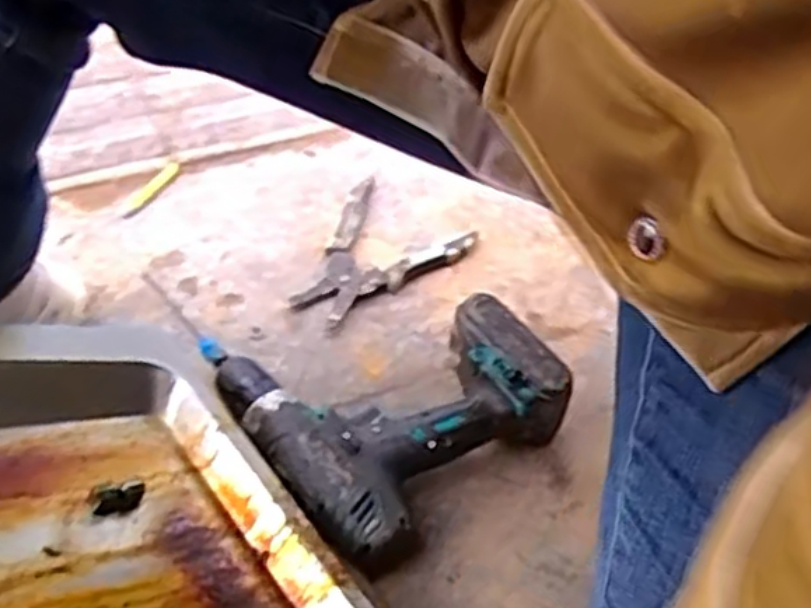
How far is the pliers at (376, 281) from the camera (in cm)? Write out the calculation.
Edge pixels: (373, 177), (294, 312)
Actual span parallel to the image plane ≈ 13.3 cm
Span in pixels = sqrt((373 - 294)^2 + (312 - 177)^2) = 156 px
Focal length ≈ 910 px
Depth = focal length * actual span / span in pixels = 910 * 13.3 / 156 = 77.6 cm
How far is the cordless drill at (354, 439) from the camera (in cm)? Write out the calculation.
Edge pixels: (153, 283), (373, 577)
Actual span parallel to the image plane ≈ 27.2 cm
Span in pixels = sqrt((373 - 153)^2 + (577 - 283)^2) = 367 px
Depth = focal length * actual span / span in pixels = 910 * 27.2 / 367 = 67.4 cm
